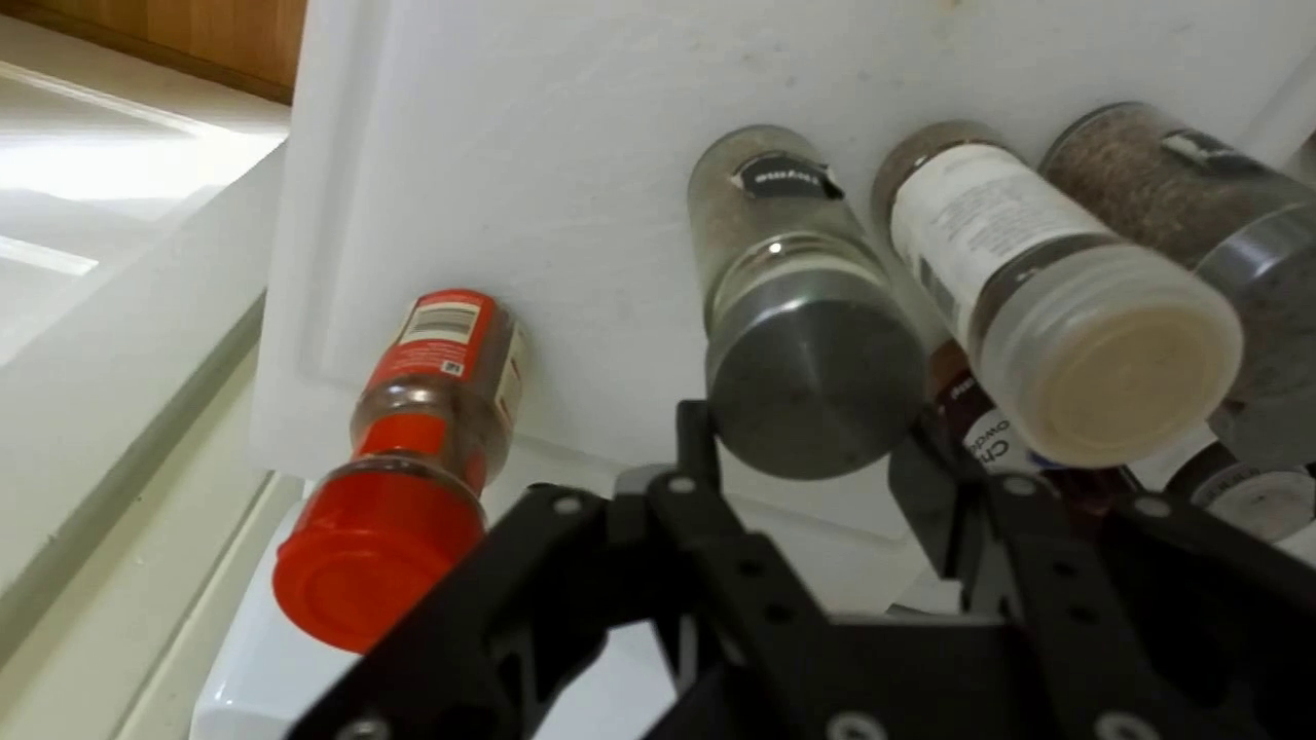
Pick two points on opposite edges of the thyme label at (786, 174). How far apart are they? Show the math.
True size ≈ 2.5 cm
Opposite edges: (733, 173), (831, 176)
Size in pixels = √((831 − 733)² + (176 − 173)²) = 98 px
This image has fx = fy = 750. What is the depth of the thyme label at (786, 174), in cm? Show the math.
Depth = focal length × true size / size in pixels = 750 × 2.5 / 98 = 19.1 cm
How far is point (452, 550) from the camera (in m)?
0.17
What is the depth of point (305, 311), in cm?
25.6
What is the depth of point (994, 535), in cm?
10.8
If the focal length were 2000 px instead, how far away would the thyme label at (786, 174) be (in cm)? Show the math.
Depth = focal length × true size / size in pixels = 2000 × 2.5 / 98 = 51.0 cm
